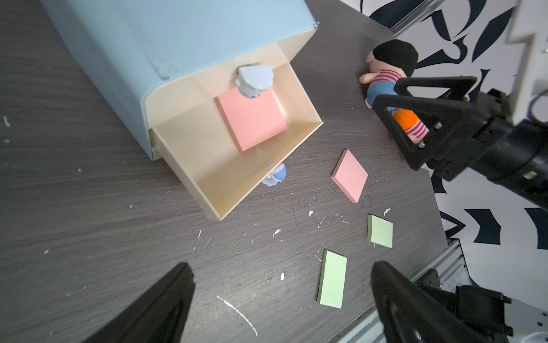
Operator: Could you tell me how far to the left or right the light green sticky note located at [334, 268] is from the fingers, in mm? No need to be exact.
Robot: 97mm to the right
Operator: Give the along-axis distance from the fingertip plane to the light green sticky note located at [334, 268]. Answer in mm. No need to be exact.
Robot: roughly 161mm
